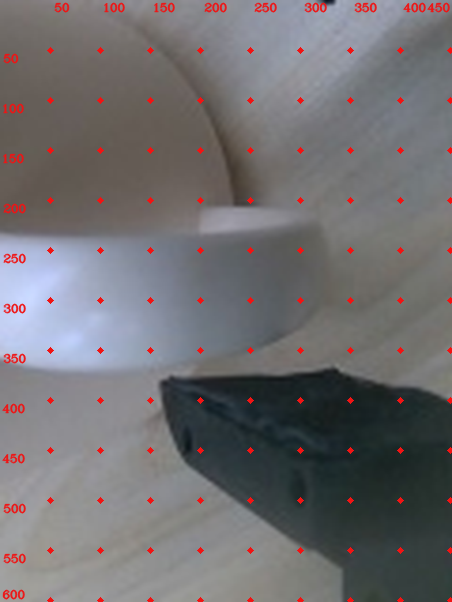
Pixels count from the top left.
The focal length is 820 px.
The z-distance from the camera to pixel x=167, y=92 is 137mm.
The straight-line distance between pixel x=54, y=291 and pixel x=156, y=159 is 53mm.
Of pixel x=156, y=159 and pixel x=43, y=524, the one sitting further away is pixel x=43, y=524.
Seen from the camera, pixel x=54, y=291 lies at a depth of 78mm.
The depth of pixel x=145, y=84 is 132mm.
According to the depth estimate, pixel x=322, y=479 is 70mm from the camera.
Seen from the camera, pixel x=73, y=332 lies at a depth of 77mm.
